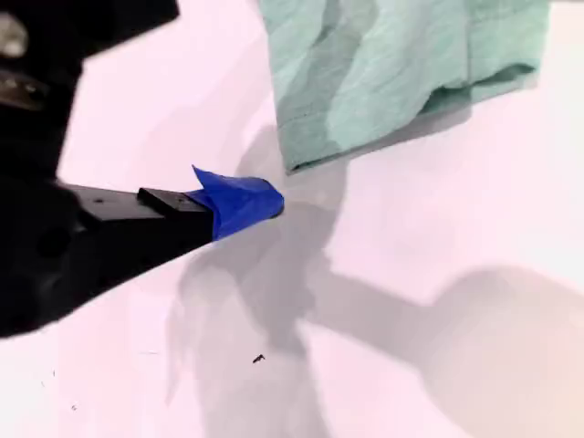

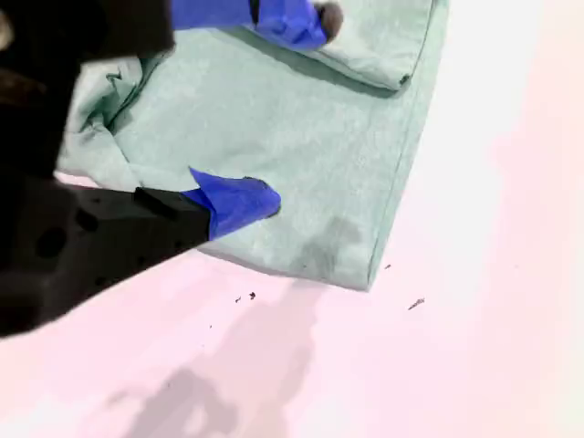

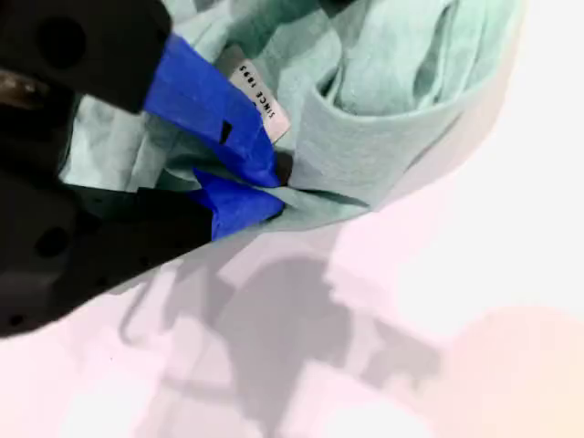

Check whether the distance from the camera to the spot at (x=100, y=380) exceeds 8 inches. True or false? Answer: false
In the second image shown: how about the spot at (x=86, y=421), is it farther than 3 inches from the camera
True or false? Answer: true
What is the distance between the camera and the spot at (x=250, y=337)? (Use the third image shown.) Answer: Looks like 4.8 inches.
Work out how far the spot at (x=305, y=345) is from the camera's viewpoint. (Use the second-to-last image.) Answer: Somewhere near 5.9 inches.
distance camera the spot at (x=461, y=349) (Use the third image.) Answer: I'd estimate 3.5 inches.
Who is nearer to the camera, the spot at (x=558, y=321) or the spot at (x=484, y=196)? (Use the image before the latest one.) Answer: Pretty sure it's the spot at (x=558, y=321).
